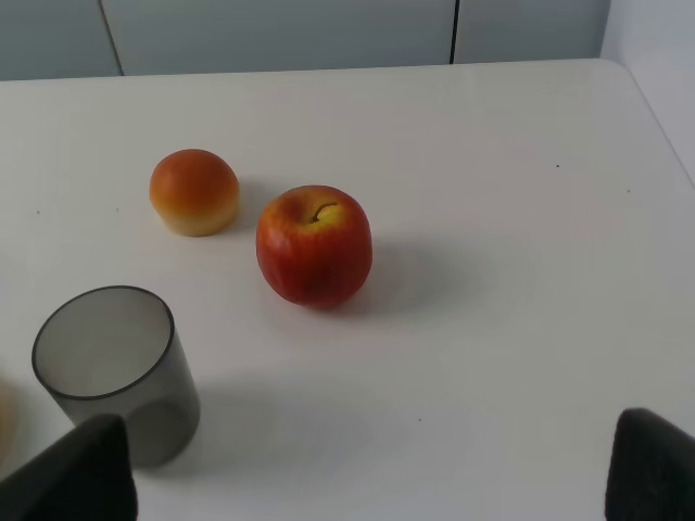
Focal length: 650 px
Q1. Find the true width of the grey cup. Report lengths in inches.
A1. about 2.7 inches

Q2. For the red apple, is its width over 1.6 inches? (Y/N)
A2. Y

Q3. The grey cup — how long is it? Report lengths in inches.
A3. about 4.3 inches

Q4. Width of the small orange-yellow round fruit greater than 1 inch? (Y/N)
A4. Y

